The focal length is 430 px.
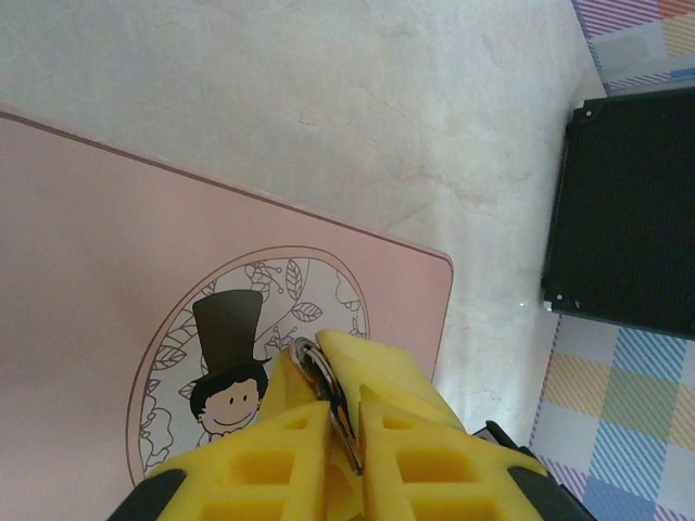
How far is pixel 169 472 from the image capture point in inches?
2.47

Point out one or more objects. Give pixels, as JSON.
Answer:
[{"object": "key", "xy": [327, 396]}]

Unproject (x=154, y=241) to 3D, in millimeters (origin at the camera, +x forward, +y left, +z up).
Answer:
(132, 58, 6)

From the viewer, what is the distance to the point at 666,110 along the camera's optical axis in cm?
51.4

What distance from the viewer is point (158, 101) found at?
0.684ft

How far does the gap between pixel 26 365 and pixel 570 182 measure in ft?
2.091

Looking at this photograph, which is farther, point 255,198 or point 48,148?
point 255,198

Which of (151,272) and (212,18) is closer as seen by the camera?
(151,272)

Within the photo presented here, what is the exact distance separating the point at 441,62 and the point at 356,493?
0.367 m

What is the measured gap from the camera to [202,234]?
0.470ft

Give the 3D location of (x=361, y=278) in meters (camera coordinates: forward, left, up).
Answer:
(0.203, -0.009, -0.008)

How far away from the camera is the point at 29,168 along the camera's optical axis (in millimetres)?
108

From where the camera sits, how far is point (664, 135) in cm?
51.4

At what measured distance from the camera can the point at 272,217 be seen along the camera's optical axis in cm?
16.2

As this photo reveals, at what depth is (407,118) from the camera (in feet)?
1.143

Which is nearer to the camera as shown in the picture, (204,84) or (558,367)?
(204,84)

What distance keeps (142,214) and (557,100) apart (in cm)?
60.4

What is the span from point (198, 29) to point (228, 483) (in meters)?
0.224
